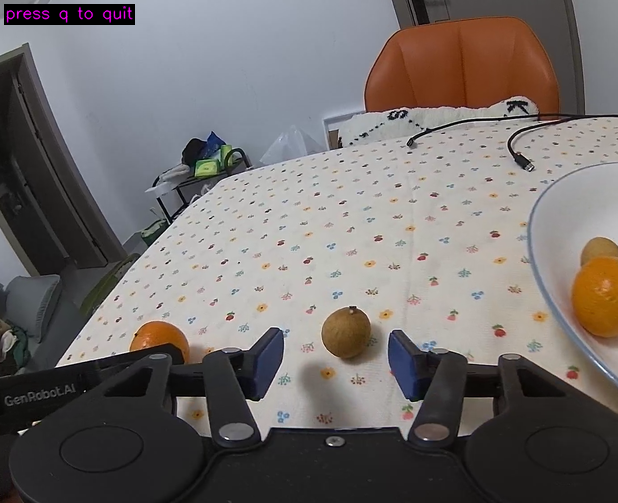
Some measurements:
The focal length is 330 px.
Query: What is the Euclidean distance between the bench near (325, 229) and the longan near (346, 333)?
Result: 0.14 m
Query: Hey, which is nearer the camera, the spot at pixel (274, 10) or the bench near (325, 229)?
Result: The bench near (325, 229)
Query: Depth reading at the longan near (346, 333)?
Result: 0.16 m
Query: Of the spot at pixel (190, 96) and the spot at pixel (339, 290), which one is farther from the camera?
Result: The spot at pixel (190, 96)
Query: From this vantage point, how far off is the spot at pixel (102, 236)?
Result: 2.34 m
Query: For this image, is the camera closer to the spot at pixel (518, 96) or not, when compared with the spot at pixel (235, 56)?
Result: Yes
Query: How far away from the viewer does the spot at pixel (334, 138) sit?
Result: 1.57 m
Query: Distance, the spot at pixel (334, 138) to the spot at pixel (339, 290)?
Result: 1.47 m
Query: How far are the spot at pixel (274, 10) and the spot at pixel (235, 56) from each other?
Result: 0.32 m
